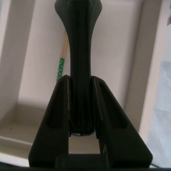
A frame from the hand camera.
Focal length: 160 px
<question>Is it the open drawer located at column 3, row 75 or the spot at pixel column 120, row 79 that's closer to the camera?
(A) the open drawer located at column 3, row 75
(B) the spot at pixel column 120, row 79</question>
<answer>(A) the open drawer located at column 3, row 75</answer>
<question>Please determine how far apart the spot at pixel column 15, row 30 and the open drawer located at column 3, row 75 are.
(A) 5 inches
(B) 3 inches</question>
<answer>(A) 5 inches</answer>
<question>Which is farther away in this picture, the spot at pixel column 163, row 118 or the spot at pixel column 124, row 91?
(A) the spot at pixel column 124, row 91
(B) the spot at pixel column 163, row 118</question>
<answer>(B) the spot at pixel column 163, row 118</answer>
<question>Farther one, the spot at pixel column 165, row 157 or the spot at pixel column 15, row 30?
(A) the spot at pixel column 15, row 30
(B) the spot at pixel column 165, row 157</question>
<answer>(B) the spot at pixel column 165, row 157</answer>
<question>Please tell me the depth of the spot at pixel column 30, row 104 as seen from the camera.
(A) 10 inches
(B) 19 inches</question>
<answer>(B) 19 inches</answer>
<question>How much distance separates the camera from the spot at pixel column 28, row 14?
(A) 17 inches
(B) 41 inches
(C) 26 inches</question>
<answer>(A) 17 inches</answer>
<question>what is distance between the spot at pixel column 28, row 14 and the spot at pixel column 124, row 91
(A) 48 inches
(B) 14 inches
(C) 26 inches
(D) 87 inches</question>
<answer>(B) 14 inches</answer>
